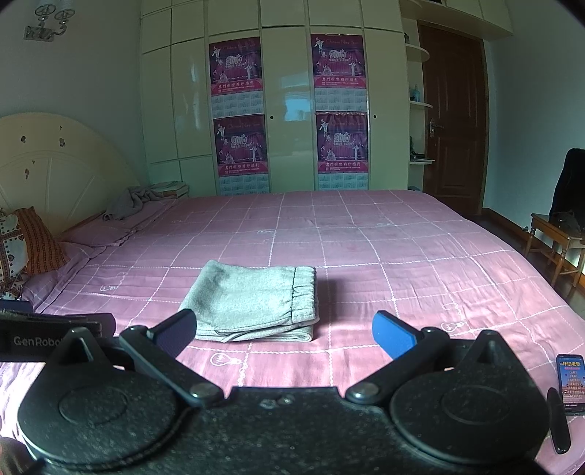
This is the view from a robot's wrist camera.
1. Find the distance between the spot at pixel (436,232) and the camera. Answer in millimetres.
about 892 mm
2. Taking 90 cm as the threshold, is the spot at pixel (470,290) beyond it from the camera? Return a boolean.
false
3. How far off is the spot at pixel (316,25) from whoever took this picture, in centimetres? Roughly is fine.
about 153 cm
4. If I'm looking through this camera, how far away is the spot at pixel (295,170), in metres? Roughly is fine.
about 2.06 m
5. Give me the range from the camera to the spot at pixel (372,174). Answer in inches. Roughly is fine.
about 81 in
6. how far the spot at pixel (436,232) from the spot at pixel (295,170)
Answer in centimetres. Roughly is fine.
about 139 cm
